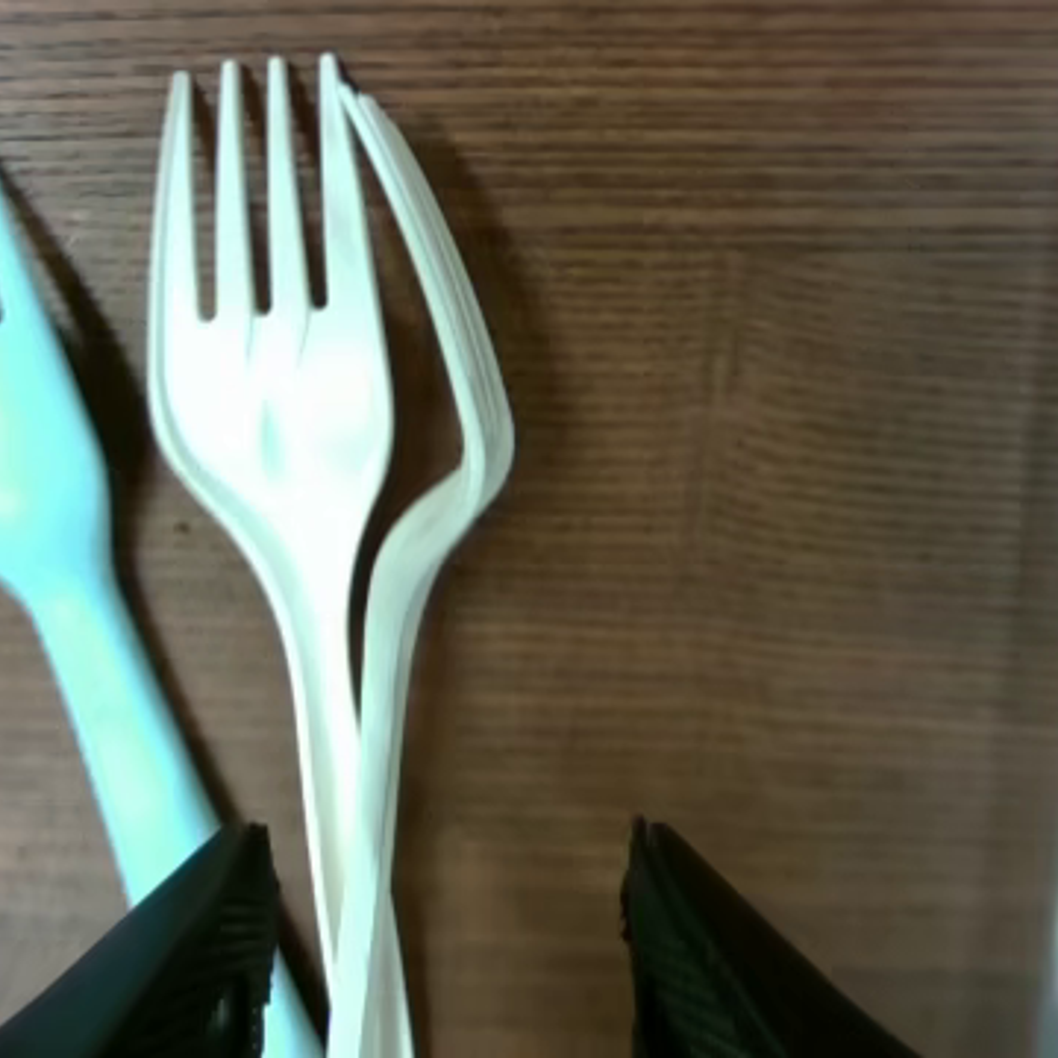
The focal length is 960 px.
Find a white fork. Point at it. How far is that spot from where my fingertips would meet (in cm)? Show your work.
Where the fingertips would meet: at (448, 869), depth ≈ 9.5 cm
White fork: at (268, 380), depth ≈ 11.0 cm
Forward = object depth − fingertip depth = 11.0 − 9.5 = 1.5 cm
Right of the fingertips ≈ -2.1 cm
Down from the fingertips ≈ -5.1 cm
Straight-line distance = √(forward² + right² + down²) = √(1.5² + (-2.1)² + (-5.1)²) = 5.7 cm
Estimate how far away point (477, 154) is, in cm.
11.9
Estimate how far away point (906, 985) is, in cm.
14.5
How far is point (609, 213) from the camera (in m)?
0.12
